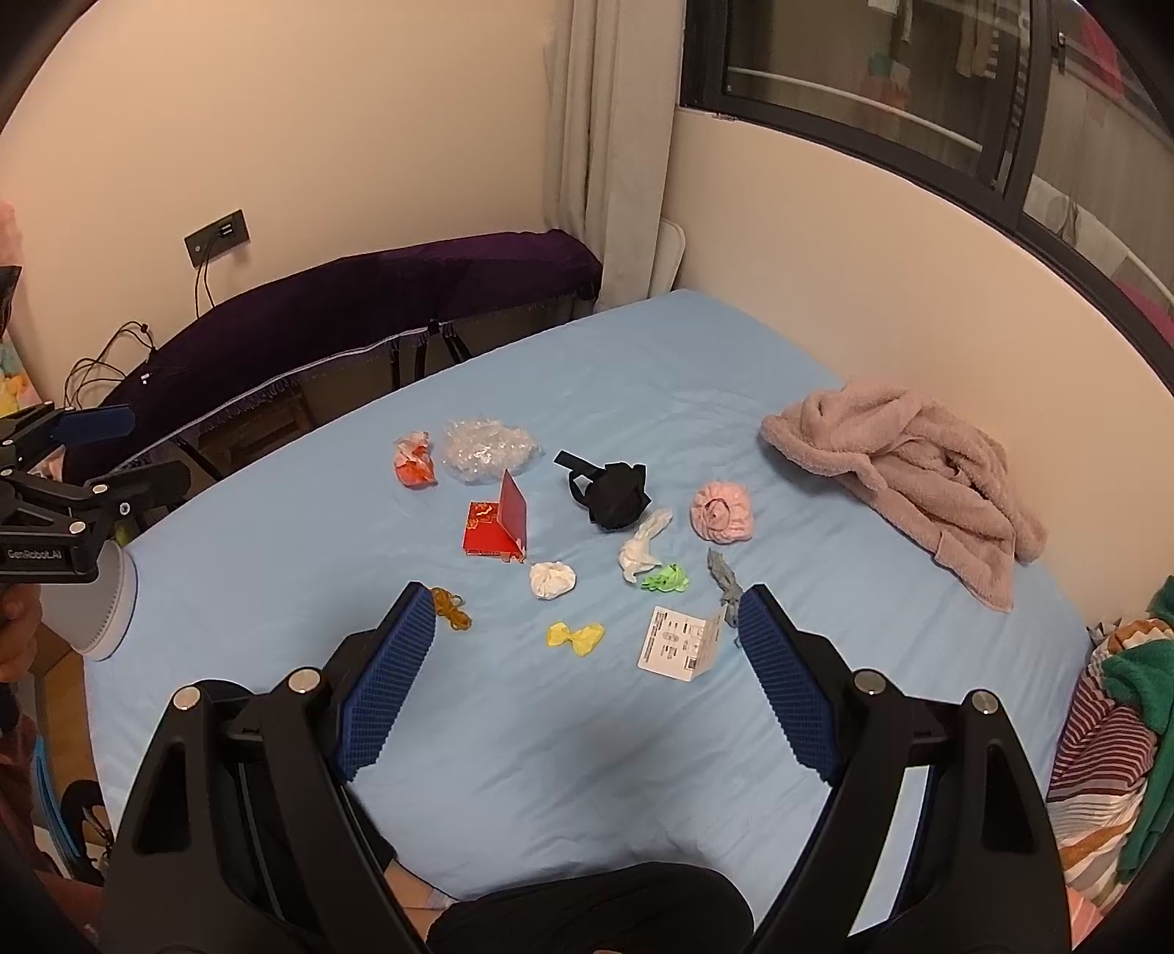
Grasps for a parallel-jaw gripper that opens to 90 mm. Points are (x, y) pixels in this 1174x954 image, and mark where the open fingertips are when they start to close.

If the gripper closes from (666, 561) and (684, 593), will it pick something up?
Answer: Yes

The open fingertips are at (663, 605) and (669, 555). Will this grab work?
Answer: Yes

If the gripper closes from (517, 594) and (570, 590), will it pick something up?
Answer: No

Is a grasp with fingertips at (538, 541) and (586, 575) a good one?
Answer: No

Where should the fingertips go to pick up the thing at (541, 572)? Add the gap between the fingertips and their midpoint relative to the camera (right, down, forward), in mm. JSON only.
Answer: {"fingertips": [[526, 585], [579, 581]], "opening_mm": 68, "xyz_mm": [-44, 144, 564]}

